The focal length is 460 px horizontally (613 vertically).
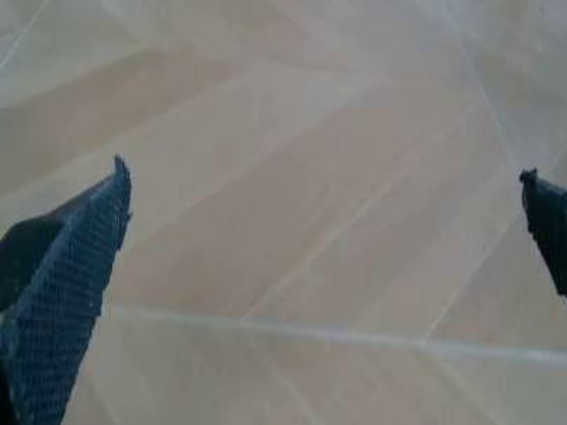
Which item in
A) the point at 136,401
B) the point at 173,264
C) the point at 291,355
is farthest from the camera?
the point at 173,264

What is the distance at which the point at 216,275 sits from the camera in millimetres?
516

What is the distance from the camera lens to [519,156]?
71.3 centimetres

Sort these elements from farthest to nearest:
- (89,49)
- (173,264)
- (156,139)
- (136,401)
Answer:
(89,49) > (156,139) > (173,264) > (136,401)

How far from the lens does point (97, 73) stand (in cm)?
69.6

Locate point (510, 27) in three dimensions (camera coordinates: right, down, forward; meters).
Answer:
(0.490, -0.301, 0.969)

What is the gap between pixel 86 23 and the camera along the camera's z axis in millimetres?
774

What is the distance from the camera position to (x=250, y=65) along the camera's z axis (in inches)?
30.00

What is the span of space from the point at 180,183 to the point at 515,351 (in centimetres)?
42.5

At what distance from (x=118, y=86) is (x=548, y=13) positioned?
3.117 feet

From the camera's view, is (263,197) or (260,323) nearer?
(260,323)

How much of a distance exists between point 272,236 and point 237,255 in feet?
0.162

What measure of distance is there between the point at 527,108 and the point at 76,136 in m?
0.736

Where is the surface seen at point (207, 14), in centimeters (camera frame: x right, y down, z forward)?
(-14.4, -27.9, 83.8)

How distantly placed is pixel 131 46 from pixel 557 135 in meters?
0.725

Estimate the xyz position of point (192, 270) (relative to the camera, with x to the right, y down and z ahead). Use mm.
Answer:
(-103, 48, 517)

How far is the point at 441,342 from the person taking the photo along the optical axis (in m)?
0.506

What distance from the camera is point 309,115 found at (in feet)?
2.311

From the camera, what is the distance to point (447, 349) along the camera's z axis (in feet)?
1.648

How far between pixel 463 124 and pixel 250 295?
1.460 feet

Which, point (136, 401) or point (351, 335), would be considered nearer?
point (136, 401)

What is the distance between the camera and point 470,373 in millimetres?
489

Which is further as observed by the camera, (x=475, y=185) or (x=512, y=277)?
(x=475, y=185)
